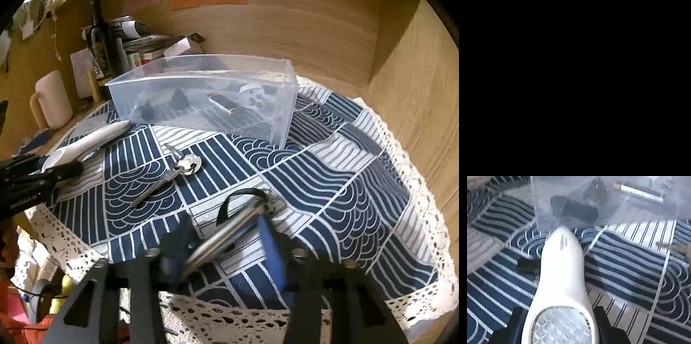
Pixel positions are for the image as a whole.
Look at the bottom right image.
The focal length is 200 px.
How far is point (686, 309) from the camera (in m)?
0.14
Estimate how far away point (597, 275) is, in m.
0.17
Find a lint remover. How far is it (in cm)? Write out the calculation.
Location: (560, 322)
Endpoints: (528, 312), (593, 312)
Span in pixels = 593 - 528 = 65 px
Actual span: about 3.4 cm
Depth = focal length * actual span / span in pixels = 200 * 3.4 / 65 = 10.5 cm
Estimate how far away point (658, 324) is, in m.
0.13
